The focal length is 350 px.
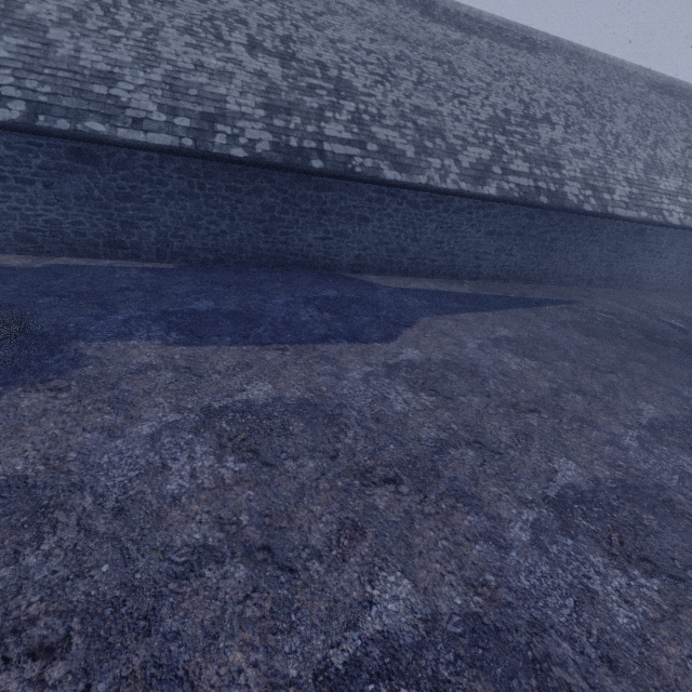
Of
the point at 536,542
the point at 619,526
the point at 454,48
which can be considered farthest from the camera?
the point at 454,48

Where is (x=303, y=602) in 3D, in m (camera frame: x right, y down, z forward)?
(-0.37, 2.25, 3.03)

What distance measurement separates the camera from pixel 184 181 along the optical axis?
8.71 meters

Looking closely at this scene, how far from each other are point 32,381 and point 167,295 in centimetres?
341

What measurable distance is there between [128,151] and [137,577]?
29.4 feet

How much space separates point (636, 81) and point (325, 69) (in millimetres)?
16294

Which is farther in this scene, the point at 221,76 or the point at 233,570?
the point at 221,76

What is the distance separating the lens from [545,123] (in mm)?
13180

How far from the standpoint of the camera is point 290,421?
4961mm

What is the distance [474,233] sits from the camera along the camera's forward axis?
11.8 metres

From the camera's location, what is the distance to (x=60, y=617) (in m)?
2.69

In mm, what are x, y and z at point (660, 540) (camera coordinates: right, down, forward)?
(3787, 2340, 4172)

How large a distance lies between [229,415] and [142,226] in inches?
269

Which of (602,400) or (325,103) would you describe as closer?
(602,400)

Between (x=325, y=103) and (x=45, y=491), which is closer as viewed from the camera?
(x=45, y=491)

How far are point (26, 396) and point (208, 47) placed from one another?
32.5 ft

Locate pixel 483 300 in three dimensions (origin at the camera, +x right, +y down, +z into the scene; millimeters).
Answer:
(4398, -1466, 11039)

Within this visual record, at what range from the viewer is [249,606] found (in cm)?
295

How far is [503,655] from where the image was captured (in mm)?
2922

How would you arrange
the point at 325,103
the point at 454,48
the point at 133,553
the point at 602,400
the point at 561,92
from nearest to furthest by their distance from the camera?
the point at 133,553 → the point at 602,400 → the point at 325,103 → the point at 454,48 → the point at 561,92

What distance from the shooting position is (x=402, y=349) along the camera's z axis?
733 centimetres

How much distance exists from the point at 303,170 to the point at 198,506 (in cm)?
842

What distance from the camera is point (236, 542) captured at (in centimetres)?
339
